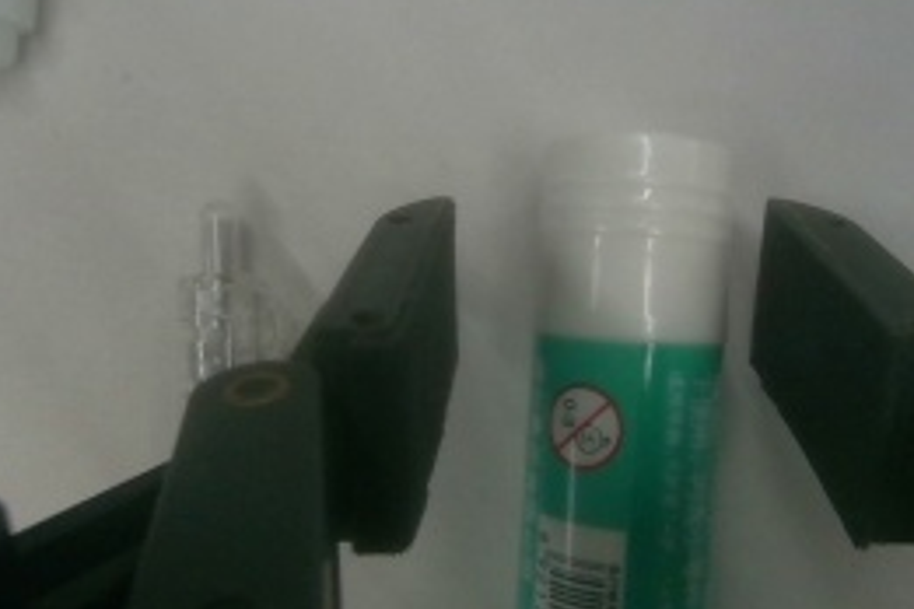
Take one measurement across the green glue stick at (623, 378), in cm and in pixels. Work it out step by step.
True size ≈ 2.2 cm
Endpoints: (535, 374), (716, 384)
Apparent size = √((716 − 535)² + (384 − 374)²) = 181 px
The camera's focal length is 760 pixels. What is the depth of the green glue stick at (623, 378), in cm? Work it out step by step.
Depth = focal length × true size / apparent size = 760 × 2.2 / 181 = 9.2 cm
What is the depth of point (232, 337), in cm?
12.0
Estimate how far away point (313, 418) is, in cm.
6.1
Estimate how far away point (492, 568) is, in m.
0.11
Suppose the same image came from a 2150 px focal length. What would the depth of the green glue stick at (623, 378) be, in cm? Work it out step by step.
Depth = focal length × true size / apparent size = 2150 × 2.2 / 181 = 26.1 cm
